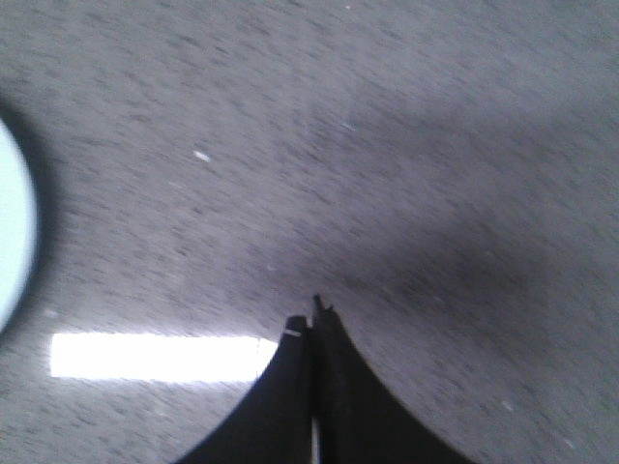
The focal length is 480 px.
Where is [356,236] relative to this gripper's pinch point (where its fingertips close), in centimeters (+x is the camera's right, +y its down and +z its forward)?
(2.5, -2.3, 14.7)

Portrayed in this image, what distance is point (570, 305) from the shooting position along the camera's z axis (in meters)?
0.26

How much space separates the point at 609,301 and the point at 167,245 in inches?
9.55

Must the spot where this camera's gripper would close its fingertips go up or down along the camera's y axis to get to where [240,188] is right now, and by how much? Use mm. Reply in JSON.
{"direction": "up", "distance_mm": 50}

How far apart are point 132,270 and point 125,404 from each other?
7.1 centimetres

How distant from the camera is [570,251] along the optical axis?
263 mm

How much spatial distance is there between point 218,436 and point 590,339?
0.25 meters

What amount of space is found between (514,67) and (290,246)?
163mm

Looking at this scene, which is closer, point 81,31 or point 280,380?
point 280,380

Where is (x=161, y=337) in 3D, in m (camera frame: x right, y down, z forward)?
(-0.078, 0.063, 0.258)

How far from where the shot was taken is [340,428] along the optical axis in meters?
0.07

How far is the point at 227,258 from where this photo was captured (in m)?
0.26

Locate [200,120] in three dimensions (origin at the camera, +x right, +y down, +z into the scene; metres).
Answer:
(-0.060, -0.057, 0.270)

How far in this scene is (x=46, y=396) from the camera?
25.5 cm

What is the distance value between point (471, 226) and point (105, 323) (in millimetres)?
206

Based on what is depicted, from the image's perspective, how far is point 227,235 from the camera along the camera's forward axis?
263 millimetres

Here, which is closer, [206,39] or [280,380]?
[280,380]

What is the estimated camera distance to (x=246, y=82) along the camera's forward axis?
0.892 ft

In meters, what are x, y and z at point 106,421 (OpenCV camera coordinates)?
(-0.105, 0.106, 0.254)

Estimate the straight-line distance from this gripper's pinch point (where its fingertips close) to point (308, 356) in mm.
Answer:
25

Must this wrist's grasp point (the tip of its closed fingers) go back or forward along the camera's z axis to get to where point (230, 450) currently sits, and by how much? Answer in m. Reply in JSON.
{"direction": "back", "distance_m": 0.052}

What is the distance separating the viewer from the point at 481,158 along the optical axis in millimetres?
268

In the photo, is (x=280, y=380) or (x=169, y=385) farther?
(x=169, y=385)

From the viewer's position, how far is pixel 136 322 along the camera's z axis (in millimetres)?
259

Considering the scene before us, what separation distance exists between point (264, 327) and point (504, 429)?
138mm
